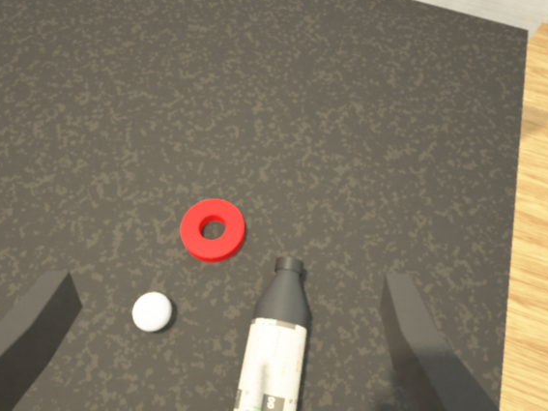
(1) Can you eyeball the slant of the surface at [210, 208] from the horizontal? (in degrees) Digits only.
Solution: 0
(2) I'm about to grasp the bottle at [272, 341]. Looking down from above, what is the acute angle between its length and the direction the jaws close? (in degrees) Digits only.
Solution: 81
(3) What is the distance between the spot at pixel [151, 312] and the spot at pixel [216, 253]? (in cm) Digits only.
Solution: 9
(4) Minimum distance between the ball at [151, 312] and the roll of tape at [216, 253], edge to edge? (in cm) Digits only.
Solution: 5
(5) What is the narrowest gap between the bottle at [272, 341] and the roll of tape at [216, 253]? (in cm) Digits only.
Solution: 5
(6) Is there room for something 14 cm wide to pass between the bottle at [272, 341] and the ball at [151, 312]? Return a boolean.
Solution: False
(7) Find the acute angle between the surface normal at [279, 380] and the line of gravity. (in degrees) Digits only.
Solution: 18
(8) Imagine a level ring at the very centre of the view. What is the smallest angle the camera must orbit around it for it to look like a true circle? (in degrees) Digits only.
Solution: 25
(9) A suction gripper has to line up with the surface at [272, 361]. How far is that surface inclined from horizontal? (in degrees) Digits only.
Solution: 3
